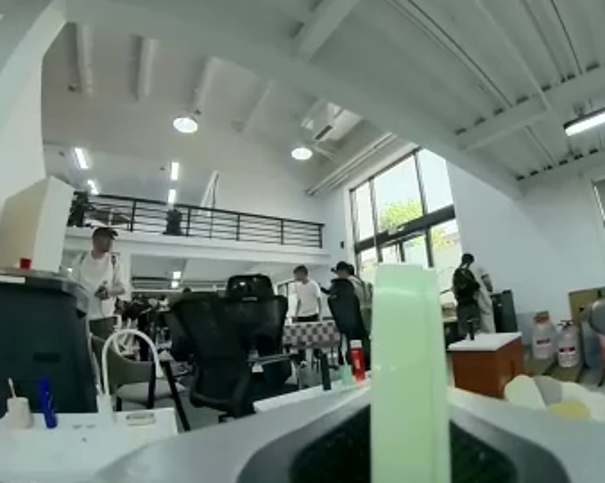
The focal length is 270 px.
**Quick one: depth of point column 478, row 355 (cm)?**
It's 153.4 centimetres away.

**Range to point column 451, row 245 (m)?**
Depth: 4.593 metres.

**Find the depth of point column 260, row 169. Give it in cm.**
It's 763.5 centimetres away.

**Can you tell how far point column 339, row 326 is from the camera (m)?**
Somewhere near 2.377 metres.

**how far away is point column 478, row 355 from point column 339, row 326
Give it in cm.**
Just about 122.7 centimetres.

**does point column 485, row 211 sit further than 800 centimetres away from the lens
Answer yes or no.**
no

